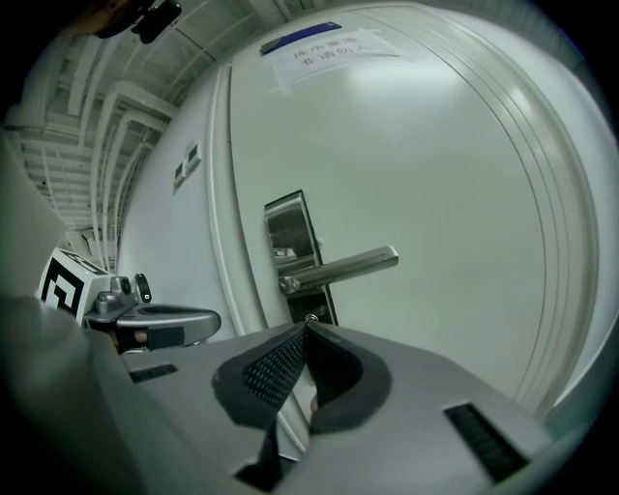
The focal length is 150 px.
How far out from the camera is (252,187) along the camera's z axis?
242 millimetres

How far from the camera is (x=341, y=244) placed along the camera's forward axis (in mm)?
199

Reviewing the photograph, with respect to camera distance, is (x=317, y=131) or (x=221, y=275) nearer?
(x=317, y=131)

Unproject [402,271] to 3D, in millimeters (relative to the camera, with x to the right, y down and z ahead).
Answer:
(124, 27, 174)

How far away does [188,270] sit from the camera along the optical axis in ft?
1.295

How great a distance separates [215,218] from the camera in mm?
306

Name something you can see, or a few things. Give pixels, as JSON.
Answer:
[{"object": "small metal glint", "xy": [310, 318]}]

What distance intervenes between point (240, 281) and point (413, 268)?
0.308 m

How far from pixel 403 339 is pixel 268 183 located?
327 millimetres

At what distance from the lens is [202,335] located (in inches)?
4.77

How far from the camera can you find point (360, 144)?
0.605 feet

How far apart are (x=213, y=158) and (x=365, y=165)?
15.12 inches

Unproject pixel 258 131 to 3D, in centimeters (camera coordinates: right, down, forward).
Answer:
(-10.2, -24.0, 23.8)

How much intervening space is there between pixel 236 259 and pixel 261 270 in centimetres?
8.8

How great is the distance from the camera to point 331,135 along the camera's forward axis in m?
0.197

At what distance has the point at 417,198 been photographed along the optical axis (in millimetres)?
165

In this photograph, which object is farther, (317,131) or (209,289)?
(209,289)
